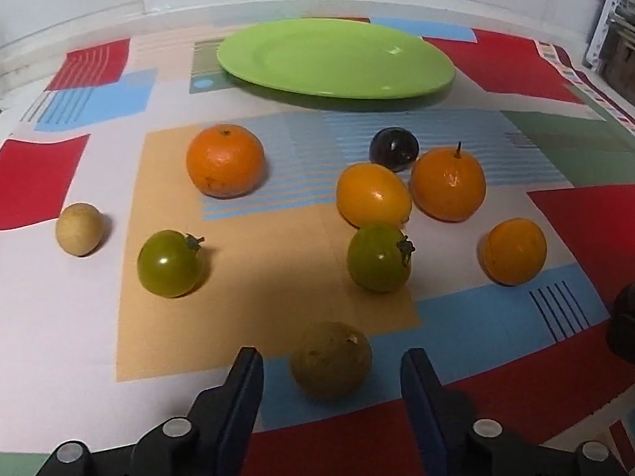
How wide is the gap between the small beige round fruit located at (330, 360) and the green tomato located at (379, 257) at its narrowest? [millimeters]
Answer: 30
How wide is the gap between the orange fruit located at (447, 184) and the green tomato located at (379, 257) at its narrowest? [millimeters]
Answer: 35
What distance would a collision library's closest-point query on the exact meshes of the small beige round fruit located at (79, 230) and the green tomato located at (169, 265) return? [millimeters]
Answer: 40
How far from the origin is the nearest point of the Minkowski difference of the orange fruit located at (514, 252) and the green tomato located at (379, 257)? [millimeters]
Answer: 39
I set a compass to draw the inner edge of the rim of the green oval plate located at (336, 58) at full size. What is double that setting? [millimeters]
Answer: 191
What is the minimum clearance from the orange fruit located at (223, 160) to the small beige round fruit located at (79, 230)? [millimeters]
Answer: 50
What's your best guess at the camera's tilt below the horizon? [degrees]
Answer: 47
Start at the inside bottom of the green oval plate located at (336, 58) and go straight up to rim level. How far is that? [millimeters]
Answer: 15
